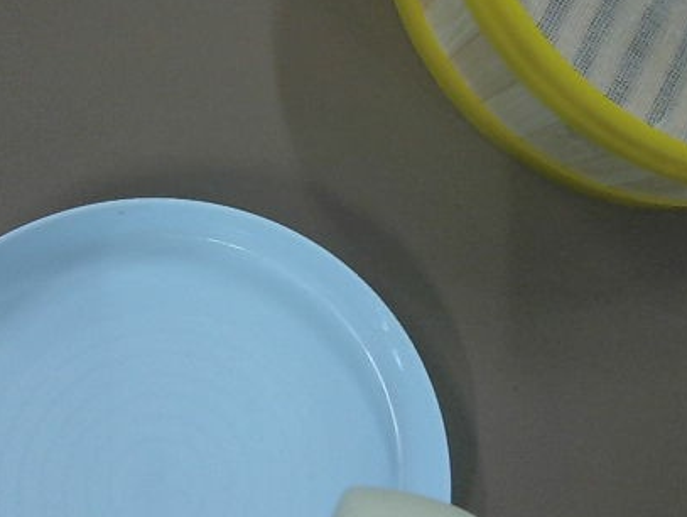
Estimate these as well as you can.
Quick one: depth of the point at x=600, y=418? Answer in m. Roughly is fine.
Depth: 0.29 m.
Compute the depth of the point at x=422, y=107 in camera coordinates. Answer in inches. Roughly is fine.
Approximately 11 in.
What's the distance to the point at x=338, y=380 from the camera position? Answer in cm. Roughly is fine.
Somewhere near 26 cm.
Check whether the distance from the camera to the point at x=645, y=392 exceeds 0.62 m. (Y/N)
N
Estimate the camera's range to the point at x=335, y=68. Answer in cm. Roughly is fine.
It's 27 cm away.
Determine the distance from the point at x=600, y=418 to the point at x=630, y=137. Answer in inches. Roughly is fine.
~4 in
